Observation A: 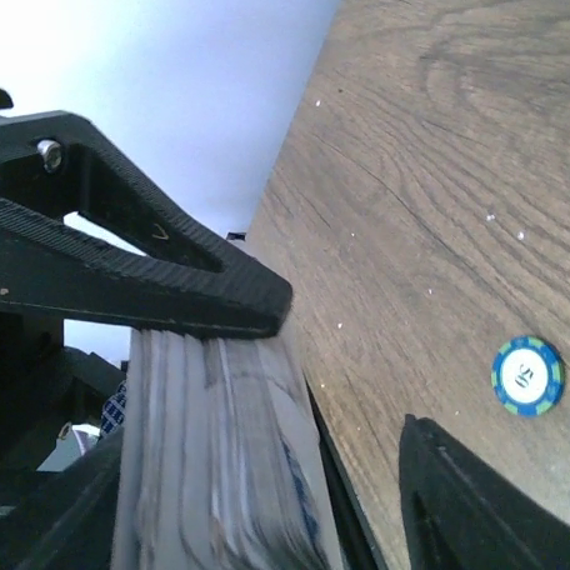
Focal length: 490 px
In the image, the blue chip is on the right.
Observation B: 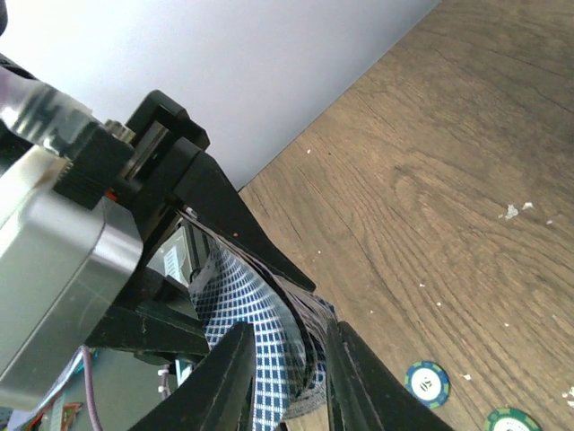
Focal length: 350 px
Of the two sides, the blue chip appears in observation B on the right.
